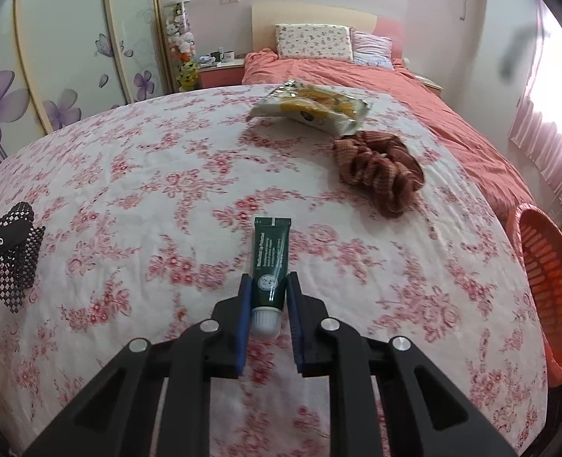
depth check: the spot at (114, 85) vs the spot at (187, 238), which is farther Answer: The spot at (114, 85).
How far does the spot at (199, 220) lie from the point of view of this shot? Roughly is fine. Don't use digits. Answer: One hundred sixty-five millimetres.
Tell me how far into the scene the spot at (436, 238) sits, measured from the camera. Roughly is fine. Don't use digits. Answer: One hundred fifty-nine millimetres.
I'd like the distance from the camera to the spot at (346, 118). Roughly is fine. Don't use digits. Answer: Two hundred one millimetres.
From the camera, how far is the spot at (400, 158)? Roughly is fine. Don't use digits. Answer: One hundred seventy-seven millimetres.
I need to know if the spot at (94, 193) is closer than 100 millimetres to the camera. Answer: No.
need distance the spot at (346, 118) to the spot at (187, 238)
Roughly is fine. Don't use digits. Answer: One hundred seventy-six millimetres.
